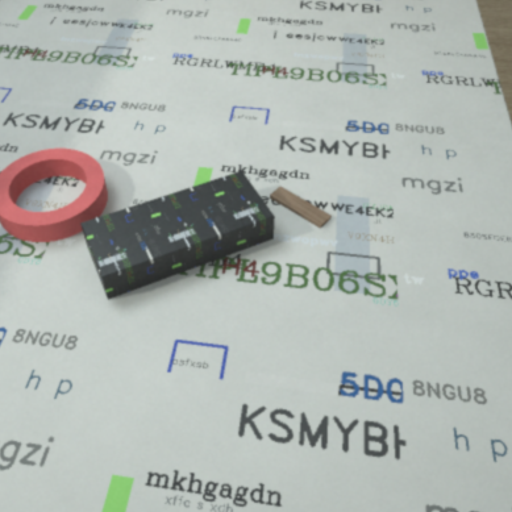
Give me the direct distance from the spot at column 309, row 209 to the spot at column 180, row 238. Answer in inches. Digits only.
5.5
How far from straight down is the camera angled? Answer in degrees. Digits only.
39
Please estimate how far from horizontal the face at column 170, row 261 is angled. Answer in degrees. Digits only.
89
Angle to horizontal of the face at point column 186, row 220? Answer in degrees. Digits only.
0
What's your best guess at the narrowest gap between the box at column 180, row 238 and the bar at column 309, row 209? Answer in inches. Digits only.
0.9
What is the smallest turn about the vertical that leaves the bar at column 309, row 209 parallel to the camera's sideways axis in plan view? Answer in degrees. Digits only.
40
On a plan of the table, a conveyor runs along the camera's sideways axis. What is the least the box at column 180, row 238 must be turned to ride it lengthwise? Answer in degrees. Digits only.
27
